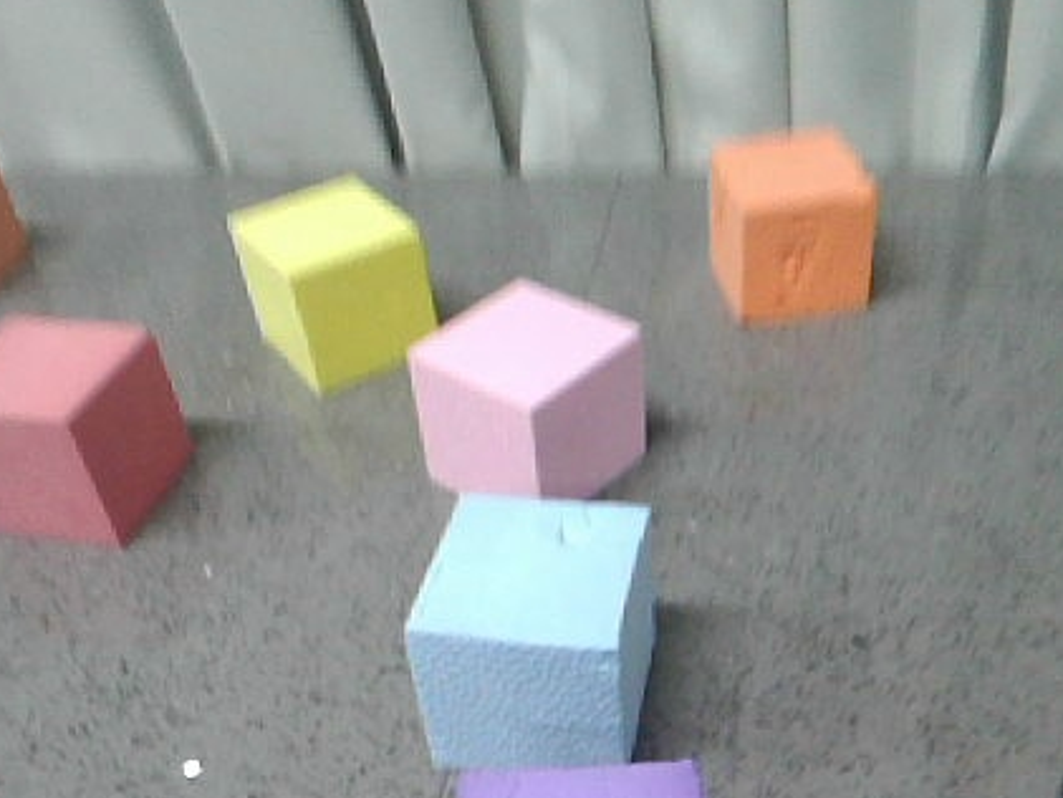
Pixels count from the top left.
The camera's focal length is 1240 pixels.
Which side edge of the image is the top block seen at 794,193 not nearer to than the pebbly blue block seen at 528,635, right or left? left
If the picture were rotated 90 degrees to the right, would the pebbly blue block seen at 528,635 sit above or below the yellow cube seen at 334,258? below
To pass between the top block seen at 794,193 and the yellow cube seen at 334,258 without going around either, which side of the top block seen at 794,193 should the fingers skim past, left or right? left
Reading the picture as a north-up map, is the pebbly blue block seen at 528,635 further north than the top block seen at 794,193? no
A caption banner slides in from one edge of the photo. From which edge, bottom or top, must it come to cover the top block seen at 794,193 before the pebbly blue block seen at 528,635? top
